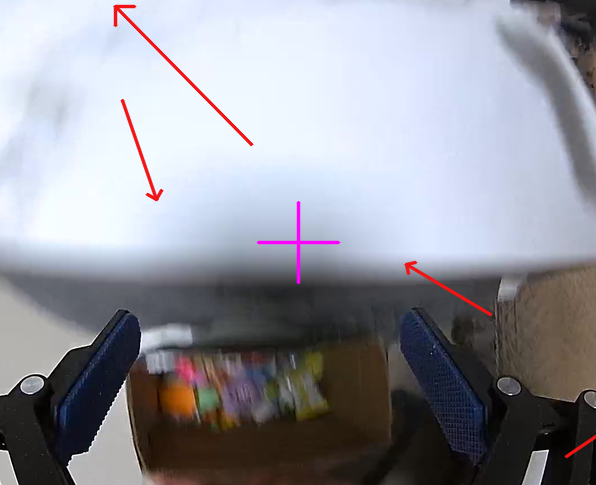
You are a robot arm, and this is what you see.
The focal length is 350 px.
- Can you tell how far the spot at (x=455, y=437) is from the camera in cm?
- around 7.6 cm
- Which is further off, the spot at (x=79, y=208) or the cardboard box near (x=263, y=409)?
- the cardboard box near (x=263, y=409)
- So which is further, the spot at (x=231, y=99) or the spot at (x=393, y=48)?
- the spot at (x=393, y=48)
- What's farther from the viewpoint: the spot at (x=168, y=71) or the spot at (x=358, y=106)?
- the spot at (x=358, y=106)
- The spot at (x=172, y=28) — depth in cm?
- around 18.6 cm
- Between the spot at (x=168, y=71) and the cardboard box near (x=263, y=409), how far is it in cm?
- around 71.1 cm
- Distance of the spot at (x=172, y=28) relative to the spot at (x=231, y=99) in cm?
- around 7.3 cm
